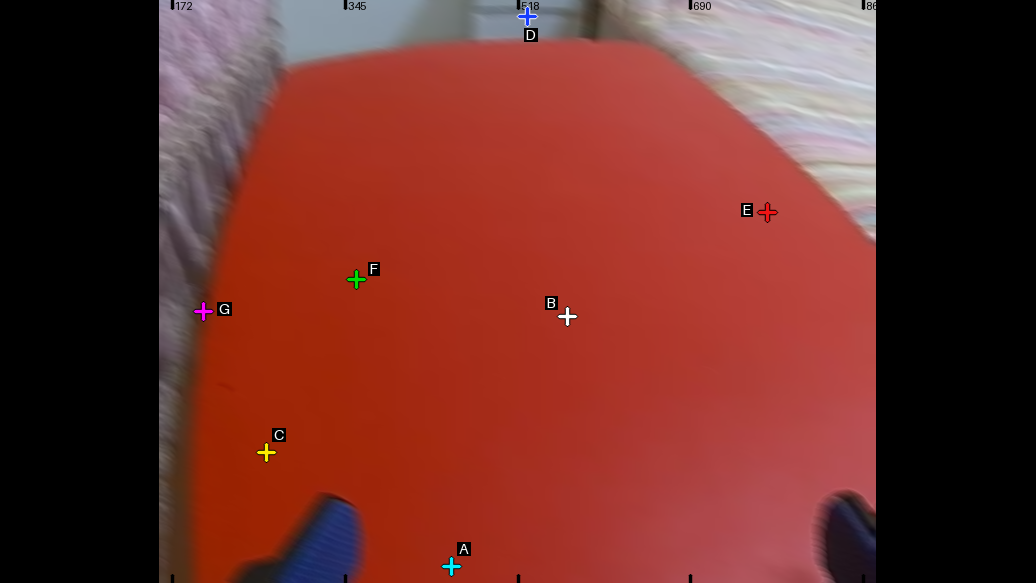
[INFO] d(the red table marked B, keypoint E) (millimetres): 227
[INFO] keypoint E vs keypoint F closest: keypoint F
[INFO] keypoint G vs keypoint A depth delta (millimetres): 252
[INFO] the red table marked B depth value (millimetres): 344
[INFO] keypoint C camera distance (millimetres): 265
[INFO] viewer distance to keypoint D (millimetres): 1578
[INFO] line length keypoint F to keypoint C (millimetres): 135
